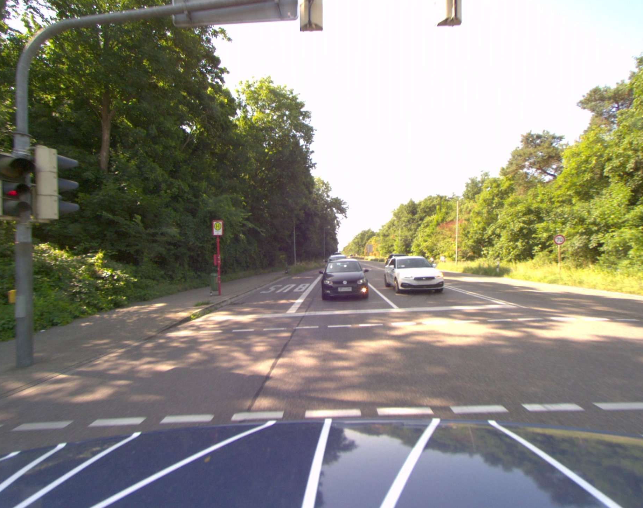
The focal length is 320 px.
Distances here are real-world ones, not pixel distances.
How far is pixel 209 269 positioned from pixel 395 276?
40.0 ft

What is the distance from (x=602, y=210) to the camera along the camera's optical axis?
18.5 m

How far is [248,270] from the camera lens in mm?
30111

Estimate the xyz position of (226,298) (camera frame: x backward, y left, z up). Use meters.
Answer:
(-12.79, 3.76, -1.80)

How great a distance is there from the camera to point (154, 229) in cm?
1617

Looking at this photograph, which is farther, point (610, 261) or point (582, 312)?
point (610, 261)

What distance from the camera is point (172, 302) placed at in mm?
12486

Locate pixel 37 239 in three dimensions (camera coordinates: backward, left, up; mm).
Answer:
(-14601, 12675, 633)

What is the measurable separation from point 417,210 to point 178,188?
6777 cm

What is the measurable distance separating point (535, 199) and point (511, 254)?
19.5ft

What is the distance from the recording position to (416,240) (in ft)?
204

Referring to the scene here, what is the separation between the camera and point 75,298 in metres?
9.81

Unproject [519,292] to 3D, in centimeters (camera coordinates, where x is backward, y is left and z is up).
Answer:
(-1319, -835, -164)

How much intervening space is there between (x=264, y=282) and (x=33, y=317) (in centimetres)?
1323

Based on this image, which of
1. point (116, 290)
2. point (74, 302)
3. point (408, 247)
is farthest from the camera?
point (408, 247)

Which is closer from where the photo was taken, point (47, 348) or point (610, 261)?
point (47, 348)

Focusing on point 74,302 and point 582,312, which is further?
point 74,302

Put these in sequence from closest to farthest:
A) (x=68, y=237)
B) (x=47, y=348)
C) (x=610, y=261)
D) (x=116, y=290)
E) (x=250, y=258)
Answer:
(x=47, y=348), (x=116, y=290), (x=68, y=237), (x=610, y=261), (x=250, y=258)

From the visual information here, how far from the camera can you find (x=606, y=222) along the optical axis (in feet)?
62.6

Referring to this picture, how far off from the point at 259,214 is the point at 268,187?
19.6 feet

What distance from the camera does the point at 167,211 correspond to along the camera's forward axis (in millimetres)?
17151

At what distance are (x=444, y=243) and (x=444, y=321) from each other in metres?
45.9

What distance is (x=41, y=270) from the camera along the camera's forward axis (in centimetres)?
1004
